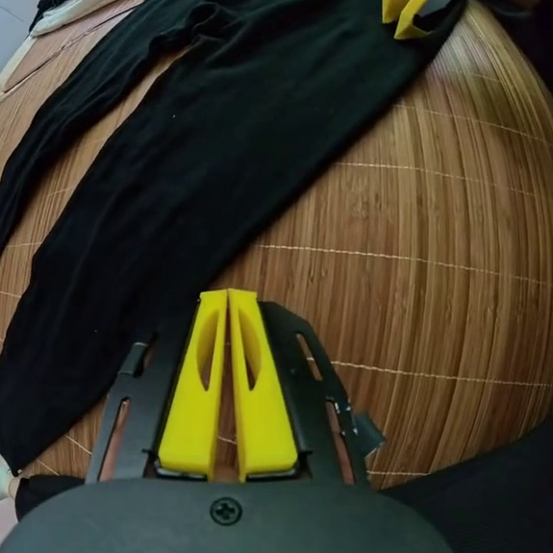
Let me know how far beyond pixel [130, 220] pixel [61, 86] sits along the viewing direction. 95 mm
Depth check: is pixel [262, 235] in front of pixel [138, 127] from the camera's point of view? yes
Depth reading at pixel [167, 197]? 237 mm
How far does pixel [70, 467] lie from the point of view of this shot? 219 mm
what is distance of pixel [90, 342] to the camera 230 mm
